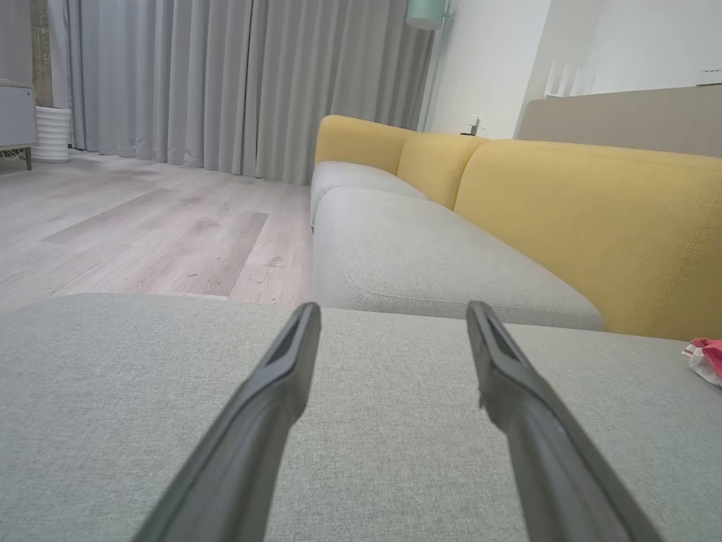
From the surface at (470, 95) to the surface at (141, 194) it is 2.17 m.
The surface at (143, 286) is at a depth of 1.21 m.
Between the surface at (412, 196) and the surface at (337, 80), the distance is 2.23 m.
A string stretched from the surface at (470, 54) to the surface at (171, 141) would measure 2.61 m.
